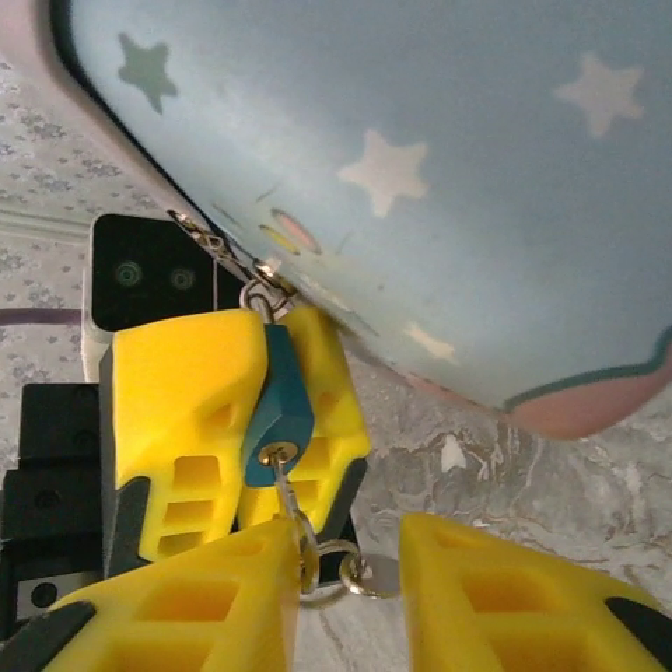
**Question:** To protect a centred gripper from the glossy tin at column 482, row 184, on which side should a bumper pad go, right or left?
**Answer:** Right

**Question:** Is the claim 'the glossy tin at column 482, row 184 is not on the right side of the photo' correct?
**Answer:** No

